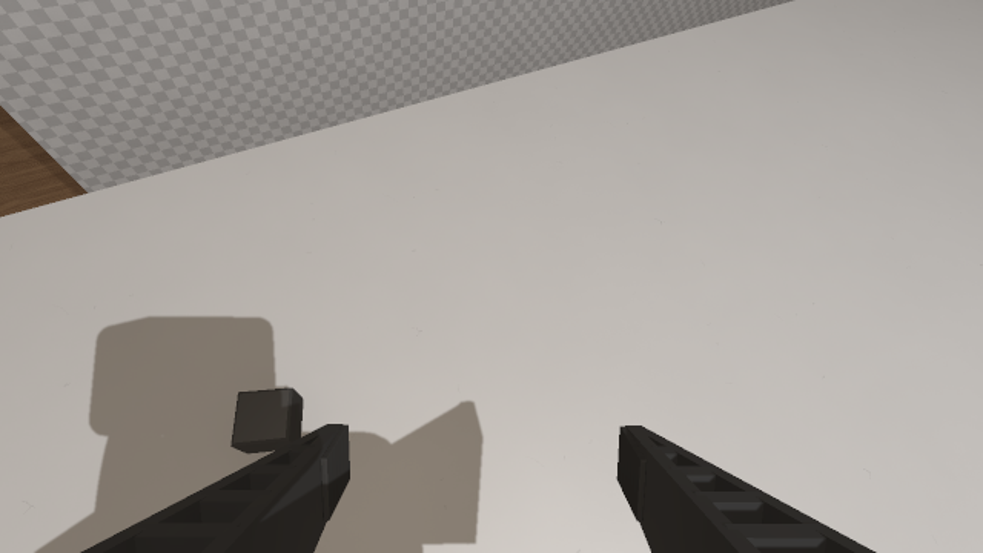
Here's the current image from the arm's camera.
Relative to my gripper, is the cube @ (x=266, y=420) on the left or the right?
left
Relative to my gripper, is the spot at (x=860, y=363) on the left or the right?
right
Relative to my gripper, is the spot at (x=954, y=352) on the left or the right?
right
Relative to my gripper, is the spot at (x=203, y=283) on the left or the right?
left
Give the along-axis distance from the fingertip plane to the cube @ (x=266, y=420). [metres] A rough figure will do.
0.06 m
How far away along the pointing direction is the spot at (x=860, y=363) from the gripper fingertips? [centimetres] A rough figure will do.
13 cm
